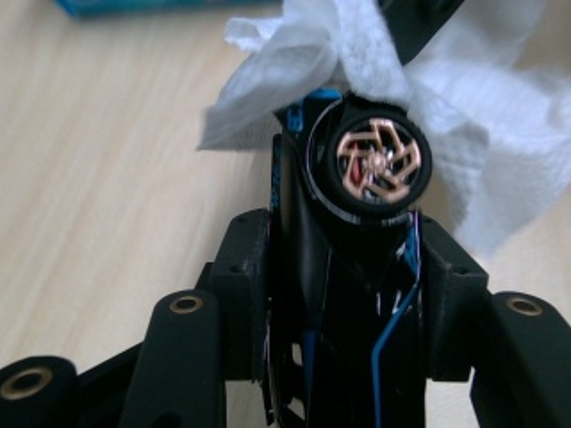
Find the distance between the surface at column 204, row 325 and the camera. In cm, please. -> 6.4
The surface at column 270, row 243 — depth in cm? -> 9.0
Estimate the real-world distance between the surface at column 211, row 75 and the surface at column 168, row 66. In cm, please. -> 2.7
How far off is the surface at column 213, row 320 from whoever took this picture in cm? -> 6.6
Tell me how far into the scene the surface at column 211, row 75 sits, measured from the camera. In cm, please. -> 20.9
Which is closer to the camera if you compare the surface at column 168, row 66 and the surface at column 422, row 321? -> surface at column 422, row 321
